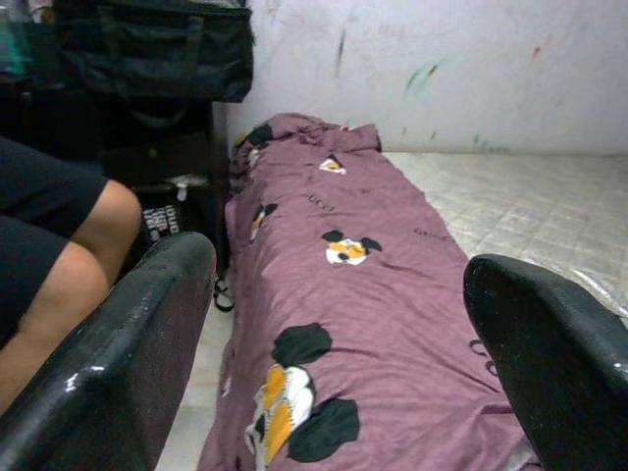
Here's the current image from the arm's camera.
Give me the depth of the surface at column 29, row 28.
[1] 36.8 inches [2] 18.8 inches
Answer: 1
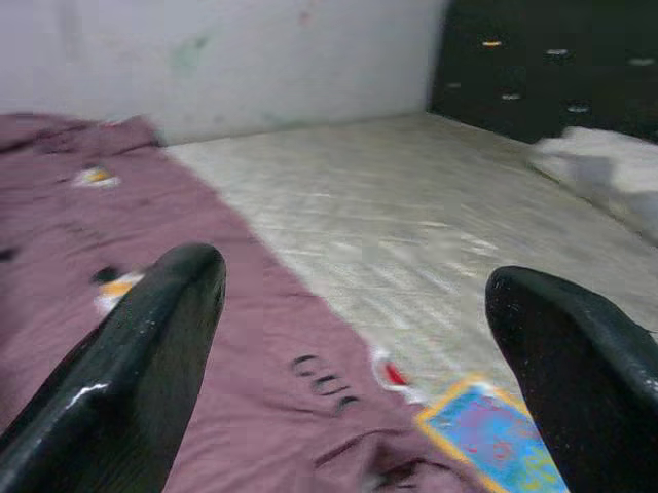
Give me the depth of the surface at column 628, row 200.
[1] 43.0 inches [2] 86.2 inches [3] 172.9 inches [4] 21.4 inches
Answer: 1
